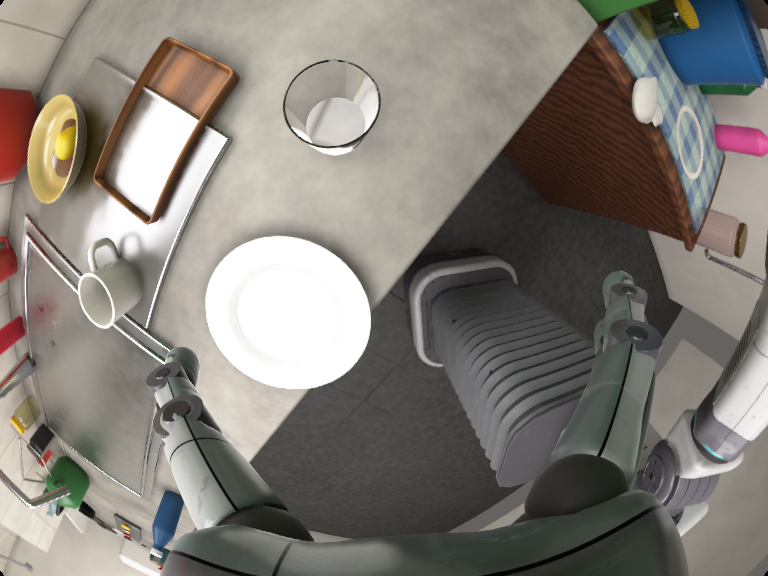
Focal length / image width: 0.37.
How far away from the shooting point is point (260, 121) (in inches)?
11.03

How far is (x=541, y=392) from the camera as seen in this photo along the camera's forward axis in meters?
0.53

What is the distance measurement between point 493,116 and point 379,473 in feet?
7.66

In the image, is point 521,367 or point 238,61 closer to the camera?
point 238,61

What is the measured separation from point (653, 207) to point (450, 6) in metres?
0.79

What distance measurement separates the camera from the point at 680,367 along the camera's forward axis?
197.8cm

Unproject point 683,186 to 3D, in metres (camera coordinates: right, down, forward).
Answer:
(0.755, -0.256, 0.405)

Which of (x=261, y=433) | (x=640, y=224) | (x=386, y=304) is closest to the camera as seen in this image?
(x=261, y=433)

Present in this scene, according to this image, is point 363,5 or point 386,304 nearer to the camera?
point 363,5

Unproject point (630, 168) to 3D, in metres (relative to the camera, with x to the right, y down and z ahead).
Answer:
(0.678, -0.329, 0.535)

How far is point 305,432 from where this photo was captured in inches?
65.26

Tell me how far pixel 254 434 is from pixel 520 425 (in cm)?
52.7

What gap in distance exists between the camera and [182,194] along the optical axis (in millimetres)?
285

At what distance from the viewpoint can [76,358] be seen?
13.24 inches

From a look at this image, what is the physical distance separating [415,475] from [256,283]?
2.30 m

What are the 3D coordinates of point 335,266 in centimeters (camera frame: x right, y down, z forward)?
(-5.8, -2.6, 34.2)

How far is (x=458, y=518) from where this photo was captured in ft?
8.41

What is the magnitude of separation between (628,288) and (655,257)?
8.389 ft

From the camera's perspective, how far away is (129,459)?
455 millimetres

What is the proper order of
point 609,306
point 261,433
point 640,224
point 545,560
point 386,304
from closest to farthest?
point 545,560 < point 609,306 < point 261,433 < point 640,224 < point 386,304

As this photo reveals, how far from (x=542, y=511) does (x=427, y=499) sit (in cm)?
298.8

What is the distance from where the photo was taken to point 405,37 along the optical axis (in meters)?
0.26

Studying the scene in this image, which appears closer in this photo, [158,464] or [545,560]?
[545,560]
